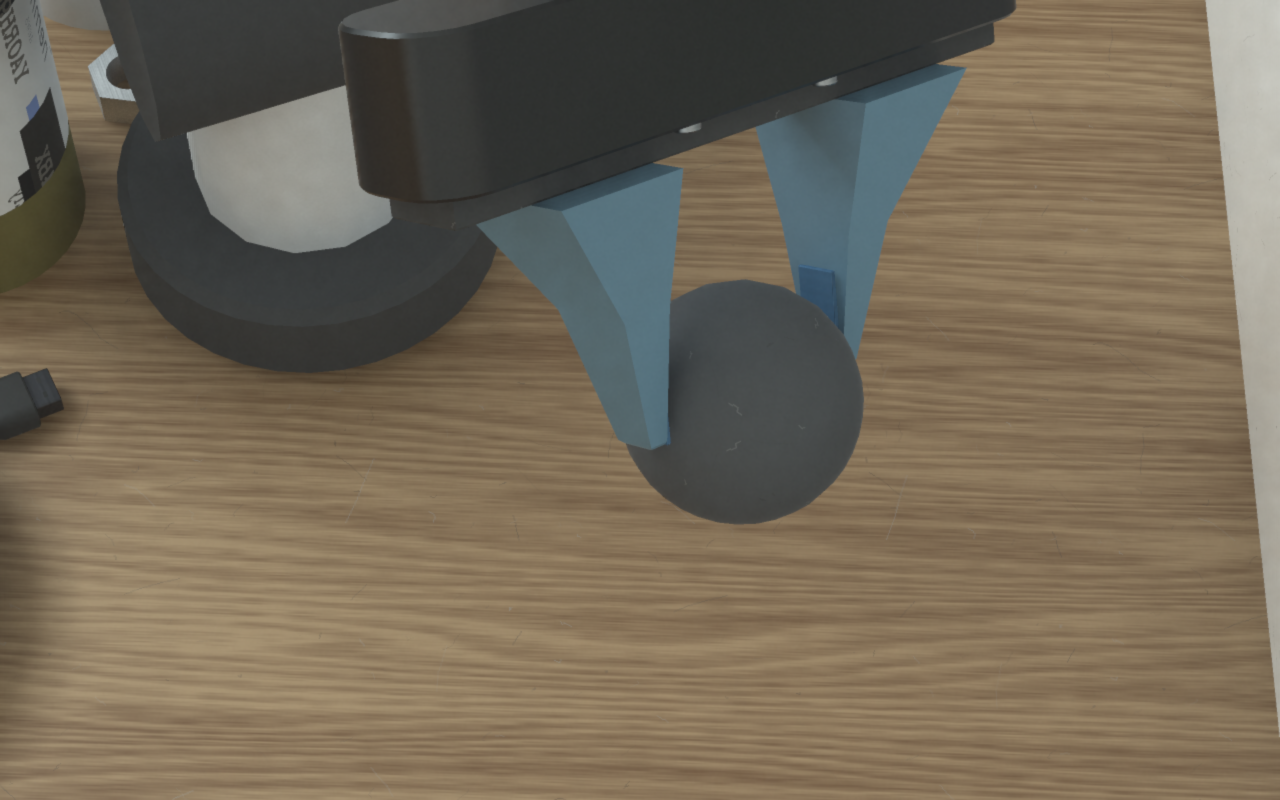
The plug at [26, 402] sits 95.1 centimeters from the camera.
From the lens, the surface at [411, 175] is about 45.5 centimeters away.
The camera depth at the ball at [753, 404] is 50.4 centimeters.
Looking at the surface at [497, 233] and the surface at [180, 57], the camera sits closer to the surface at [497, 233].
From the lens, the surface at [582, 421] is about 96.3 centimeters away.
From the lens, the surface at [312, 195] is about 93.2 centimeters away.
The z-distance from the camera to the surface at [217, 452] is 95.5 centimeters.
The estimated depth of the surface at [260, 101] from the camera is 87.0 centimeters.
